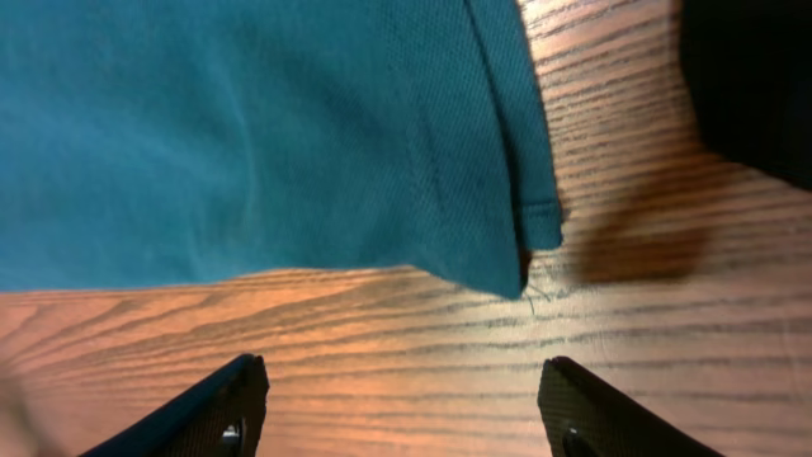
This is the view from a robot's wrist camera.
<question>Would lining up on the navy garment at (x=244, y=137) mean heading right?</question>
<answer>No.</answer>
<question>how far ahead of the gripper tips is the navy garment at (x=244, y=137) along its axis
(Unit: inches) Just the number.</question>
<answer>2</answer>
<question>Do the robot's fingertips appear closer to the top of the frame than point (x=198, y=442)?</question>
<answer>Yes.</answer>
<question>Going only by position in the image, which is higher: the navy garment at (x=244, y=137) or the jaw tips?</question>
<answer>The navy garment at (x=244, y=137).</answer>
